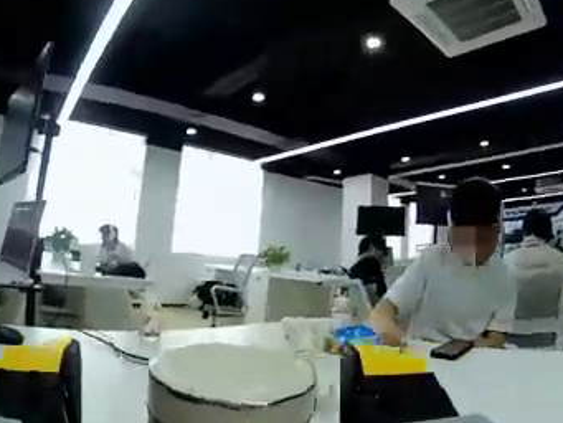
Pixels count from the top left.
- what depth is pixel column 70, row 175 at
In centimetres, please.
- About 393 centimetres.
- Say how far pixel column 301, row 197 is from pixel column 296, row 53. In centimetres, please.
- About 312 centimetres.
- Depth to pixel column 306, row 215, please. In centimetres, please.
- About 593 centimetres.
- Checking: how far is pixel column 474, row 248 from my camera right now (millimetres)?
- About 917 millimetres.
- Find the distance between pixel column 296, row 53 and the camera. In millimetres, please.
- About 3113 millimetres.
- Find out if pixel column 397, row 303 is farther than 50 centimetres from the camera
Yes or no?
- Yes.
